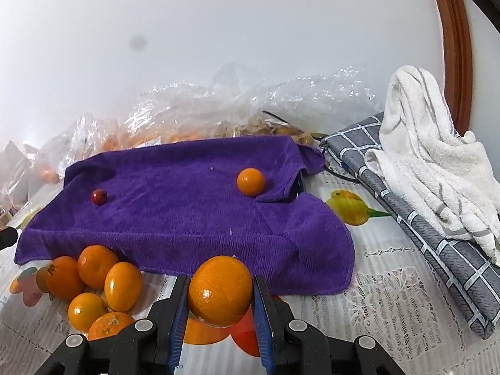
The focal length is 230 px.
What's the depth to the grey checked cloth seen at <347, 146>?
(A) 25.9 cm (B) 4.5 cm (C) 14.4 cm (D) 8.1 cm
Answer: A
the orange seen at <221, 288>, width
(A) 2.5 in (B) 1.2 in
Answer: B
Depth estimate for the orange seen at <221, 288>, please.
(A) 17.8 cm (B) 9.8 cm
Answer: B
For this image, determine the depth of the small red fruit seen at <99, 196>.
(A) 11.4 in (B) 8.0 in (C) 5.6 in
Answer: A
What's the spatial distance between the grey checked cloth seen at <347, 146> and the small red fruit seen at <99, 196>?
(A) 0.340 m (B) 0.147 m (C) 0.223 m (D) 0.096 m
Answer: A
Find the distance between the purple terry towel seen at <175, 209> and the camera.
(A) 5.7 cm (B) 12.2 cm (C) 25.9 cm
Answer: C
